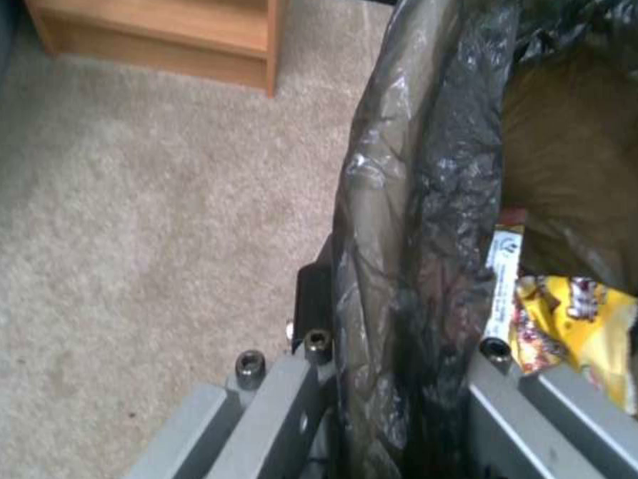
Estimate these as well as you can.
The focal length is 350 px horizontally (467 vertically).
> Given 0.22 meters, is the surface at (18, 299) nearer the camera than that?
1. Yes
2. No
2
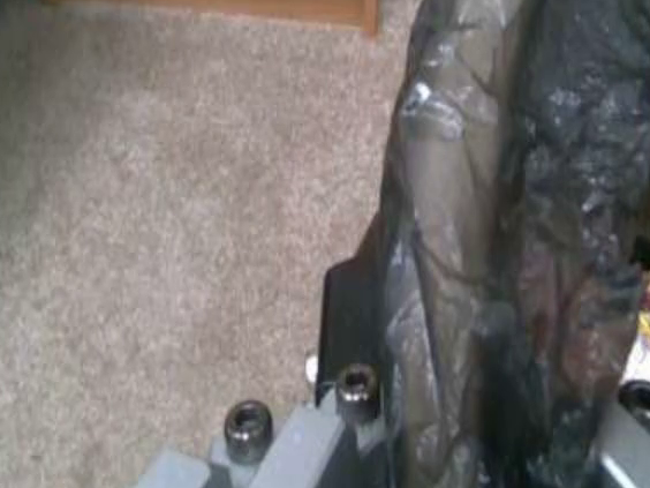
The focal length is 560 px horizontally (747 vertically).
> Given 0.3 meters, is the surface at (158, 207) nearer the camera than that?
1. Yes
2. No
2
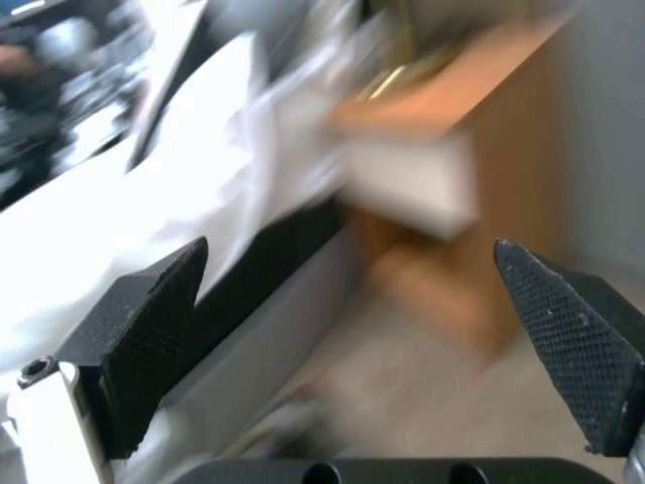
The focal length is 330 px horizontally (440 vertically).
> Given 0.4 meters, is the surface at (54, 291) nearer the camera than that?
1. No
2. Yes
1
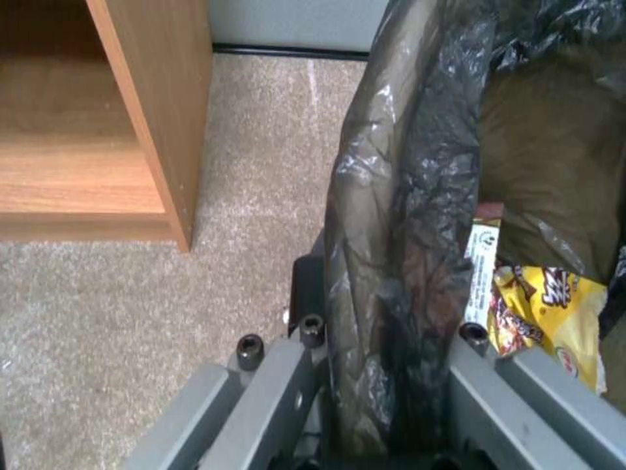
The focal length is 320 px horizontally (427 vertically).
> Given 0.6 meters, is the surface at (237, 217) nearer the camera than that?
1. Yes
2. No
1
